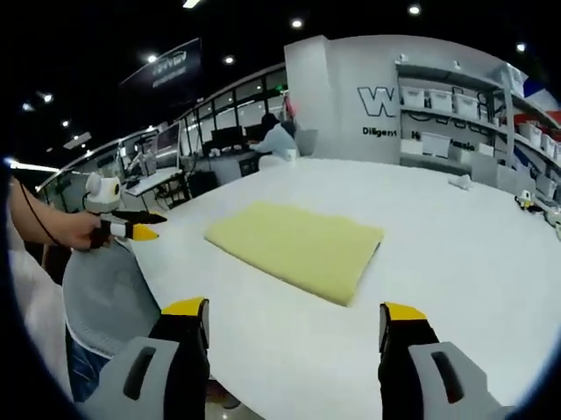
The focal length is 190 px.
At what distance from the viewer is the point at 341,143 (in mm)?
2615

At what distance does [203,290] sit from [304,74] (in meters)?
3.016

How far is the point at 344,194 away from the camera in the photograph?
589 mm

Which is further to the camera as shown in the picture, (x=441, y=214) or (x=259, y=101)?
(x=259, y=101)

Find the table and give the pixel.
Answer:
(456, 255)

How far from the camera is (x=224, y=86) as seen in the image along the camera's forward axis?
3.655 m

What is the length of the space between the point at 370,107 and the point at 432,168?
3.988ft

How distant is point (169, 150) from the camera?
73.9 cm

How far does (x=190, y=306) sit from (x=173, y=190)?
4574 mm

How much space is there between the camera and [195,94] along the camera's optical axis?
3.916 meters

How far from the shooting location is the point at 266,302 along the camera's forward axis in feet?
0.817

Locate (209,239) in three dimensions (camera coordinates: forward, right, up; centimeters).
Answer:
(42.1, -19.7, -4.8)

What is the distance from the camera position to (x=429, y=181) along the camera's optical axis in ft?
2.203

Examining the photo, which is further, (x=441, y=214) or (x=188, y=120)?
(x=188, y=120)

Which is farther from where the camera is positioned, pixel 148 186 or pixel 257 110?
pixel 257 110

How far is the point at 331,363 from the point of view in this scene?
156 mm

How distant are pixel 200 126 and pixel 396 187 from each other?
6.292m

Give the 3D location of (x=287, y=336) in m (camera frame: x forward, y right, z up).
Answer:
(0.196, -0.005, -0.144)
